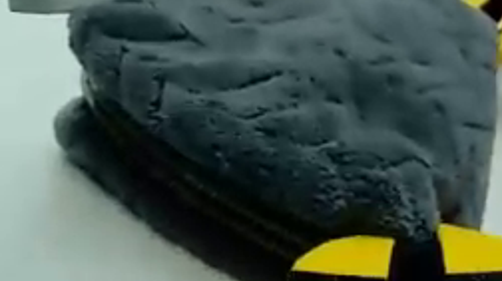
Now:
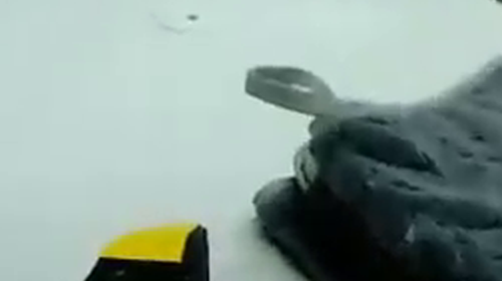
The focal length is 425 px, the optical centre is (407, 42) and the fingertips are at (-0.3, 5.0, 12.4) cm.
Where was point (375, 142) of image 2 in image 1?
[125, 22]
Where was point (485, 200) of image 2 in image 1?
[246, 58]
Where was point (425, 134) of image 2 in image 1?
[187, 6]
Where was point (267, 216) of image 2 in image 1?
[63, 138]
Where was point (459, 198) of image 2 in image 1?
[215, 61]
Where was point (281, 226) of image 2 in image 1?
[75, 144]
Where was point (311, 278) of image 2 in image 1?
[113, 192]
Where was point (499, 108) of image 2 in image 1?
out of view
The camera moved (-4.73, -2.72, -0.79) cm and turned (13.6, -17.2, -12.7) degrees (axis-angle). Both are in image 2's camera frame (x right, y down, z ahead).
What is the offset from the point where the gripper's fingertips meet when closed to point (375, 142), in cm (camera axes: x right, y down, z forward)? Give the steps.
Same point in image 1: (125, 22)
Lens distortion: too large to triangulate
Estimated depth ≈ 14.4 cm
Right of the camera = (x - centre x) * depth / focal length = (375 - 407) * 14.4 / 425 = -1.1 cm
Down from the camera = (y - centre y) * depth / focal length = (142 - 42) * 14.4 / 425 = 3.4 cm
From the fingertips = (right, down, depth) - fingertips = (-1.1, 3.4, 14.4) - (-0.3, 5.0, 12.4) = (-0.8, -1.6, 2.0) cm
If I closed now, would that point be between the fingertips? no
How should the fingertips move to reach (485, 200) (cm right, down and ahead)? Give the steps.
Same point in image 1: (246, 58)
Lens distortion: too large to triangulate
Estimated depth ≈ 14.3 cm
Right of the camera ≈ 2.8 cm
Down from the camera ≈ 5.6 cm
From the fingertips = (right, down, depth) - fingertips = (2.8, 5.6, 14.3) - (-0.3, 5.0, 12.4) = (3.1, 0.6, 1.9) cm
If I closed now, would that point be between the fingertips? no
